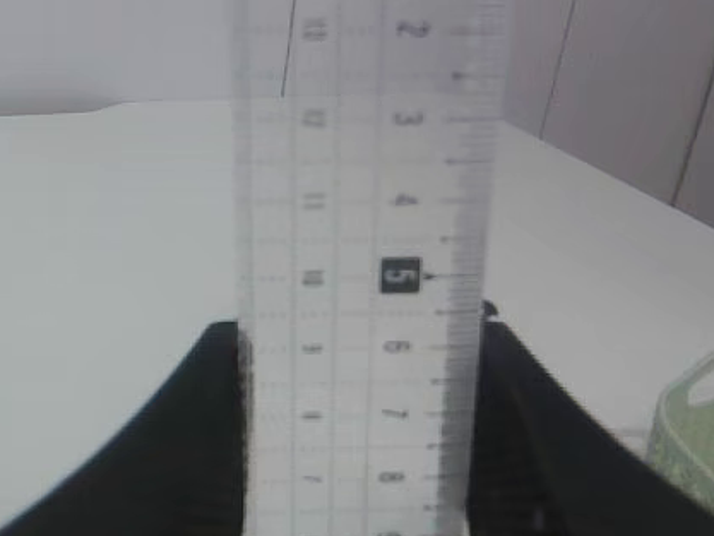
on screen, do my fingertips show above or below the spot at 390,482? above
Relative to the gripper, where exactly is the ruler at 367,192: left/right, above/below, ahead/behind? 0.0 inches right, 1.3 inches up, 0.2 inches back
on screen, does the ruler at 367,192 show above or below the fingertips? above
